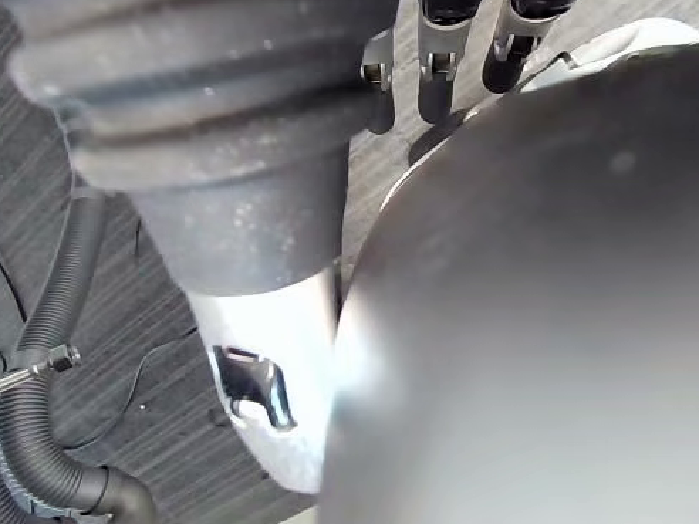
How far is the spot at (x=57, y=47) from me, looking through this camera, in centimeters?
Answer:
Maybe 4.4 cm.
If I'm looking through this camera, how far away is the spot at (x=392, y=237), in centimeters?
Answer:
I'd say 7.4 cm.
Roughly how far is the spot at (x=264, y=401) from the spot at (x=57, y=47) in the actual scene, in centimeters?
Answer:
Straight line: 4.7 cm.
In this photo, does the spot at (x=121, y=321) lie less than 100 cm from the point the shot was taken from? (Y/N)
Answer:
Y.
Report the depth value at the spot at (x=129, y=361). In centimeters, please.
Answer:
The spot at (x=129, y=361) sits about 82.4 cm away.
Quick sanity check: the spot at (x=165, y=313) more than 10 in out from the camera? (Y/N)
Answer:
Y.
